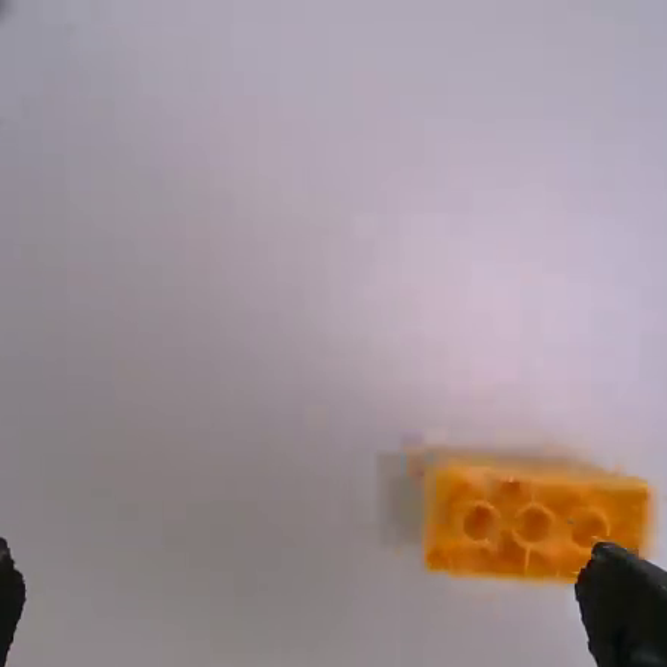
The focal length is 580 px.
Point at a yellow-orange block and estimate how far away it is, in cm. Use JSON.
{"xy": [505, 517], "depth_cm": 17.1}
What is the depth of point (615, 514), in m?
0.170
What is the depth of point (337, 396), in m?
0.189
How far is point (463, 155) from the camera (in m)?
0.182
